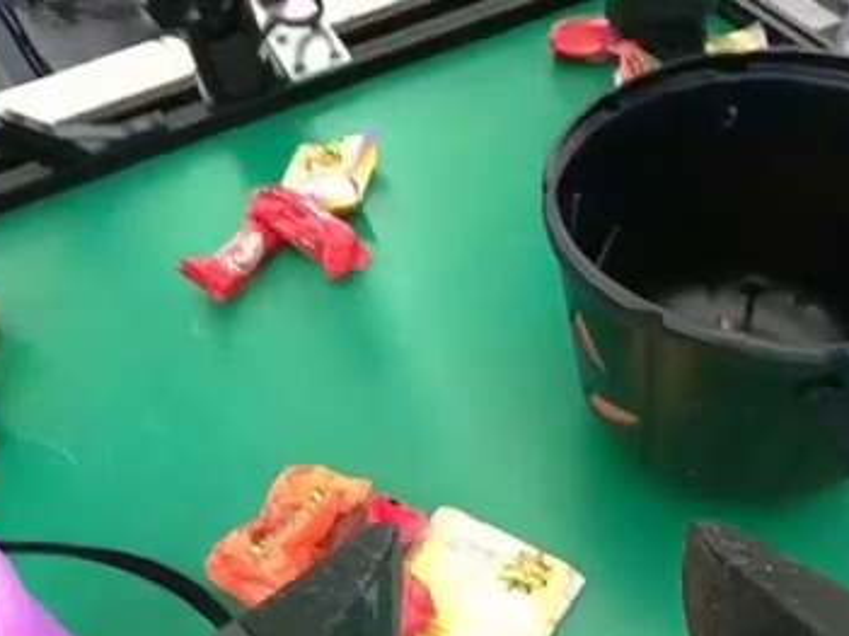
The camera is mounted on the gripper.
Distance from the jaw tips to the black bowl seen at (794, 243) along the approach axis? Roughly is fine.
It's 0.31 m.
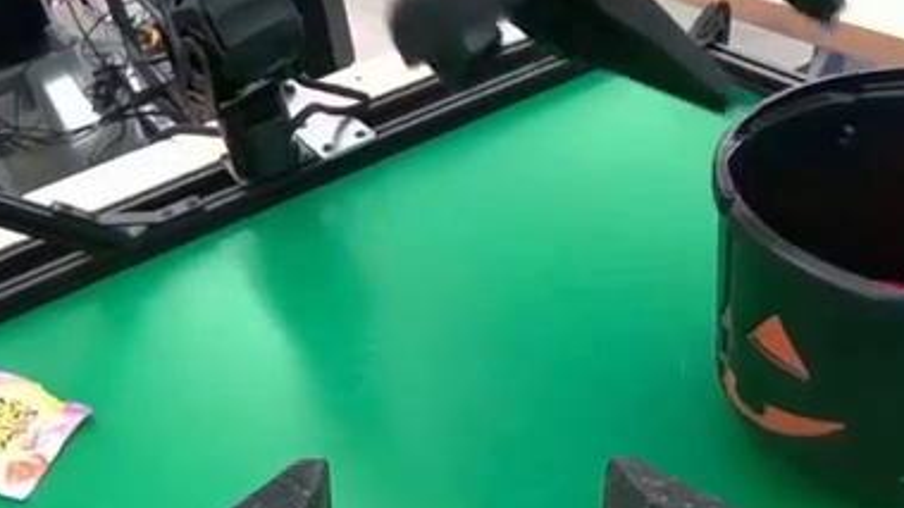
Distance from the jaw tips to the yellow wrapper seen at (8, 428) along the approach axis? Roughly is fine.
It's 0.33 m.
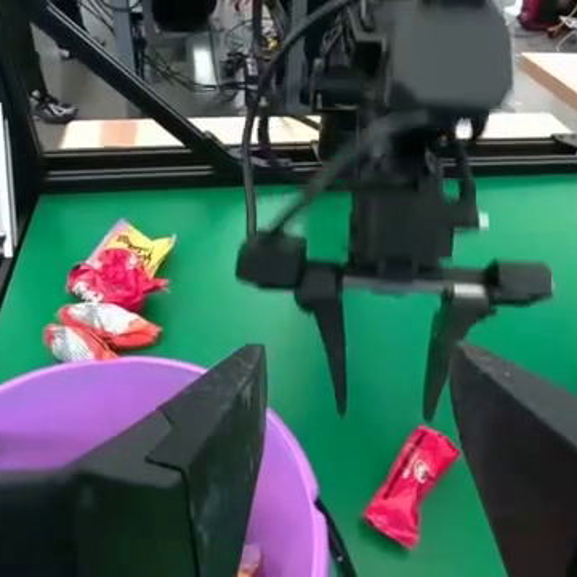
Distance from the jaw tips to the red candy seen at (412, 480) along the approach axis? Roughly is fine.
It's 0.17 m.
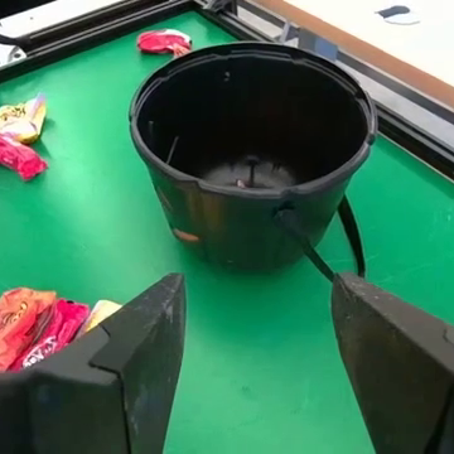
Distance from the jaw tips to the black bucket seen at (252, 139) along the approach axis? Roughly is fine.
It's 0.32 m.
